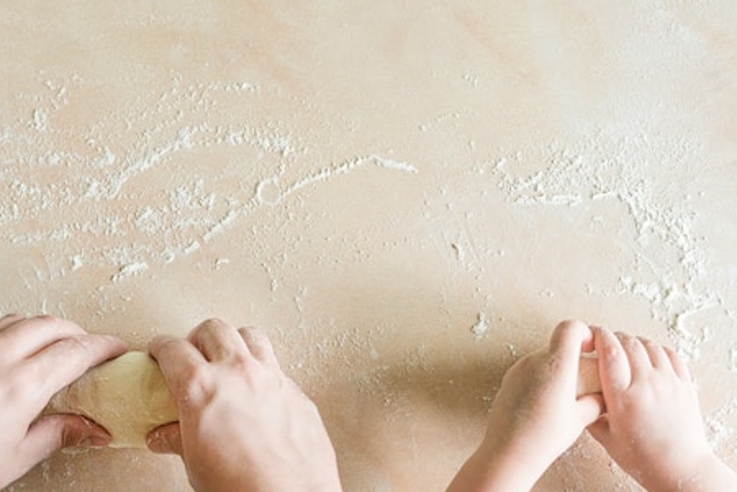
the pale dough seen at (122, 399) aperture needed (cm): 6.5
